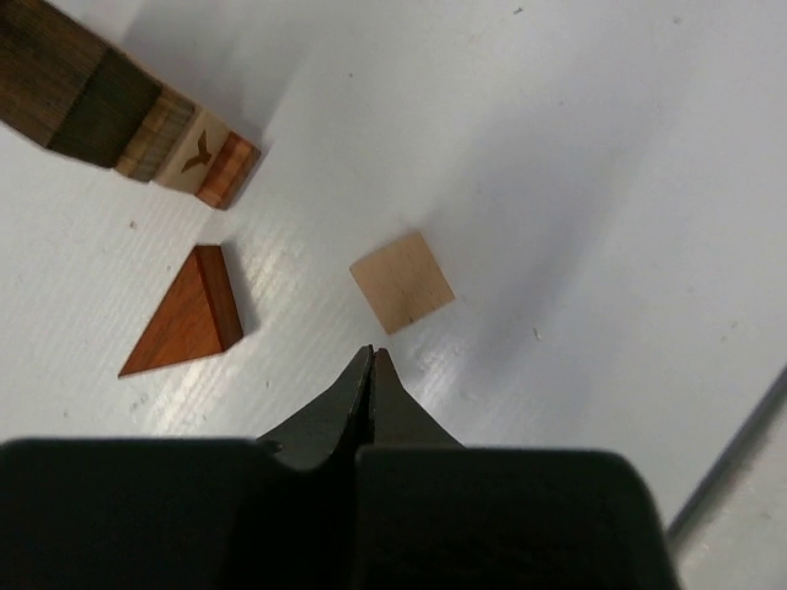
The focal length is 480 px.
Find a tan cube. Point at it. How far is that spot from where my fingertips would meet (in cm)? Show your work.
Where the fingertips would meet: at (372, 355), depth ≈ 14.9 cm
Tan cube: at (402, 283), depth ≈ 19.5 cm
Forward = object depth − fingertip depth = 19.5 − 14.9 = 4.6 cm
Right of the fingertips ≈ 1.0 cm
Down from the fingertips ≈ -2.4 cm
Total distance = √(forward² + right² + down²) = √(4.6² + 1.0² + (-2.4)²) = 5.3 cm
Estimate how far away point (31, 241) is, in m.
0.198
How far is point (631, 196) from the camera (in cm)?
20.9
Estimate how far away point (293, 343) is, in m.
0.209
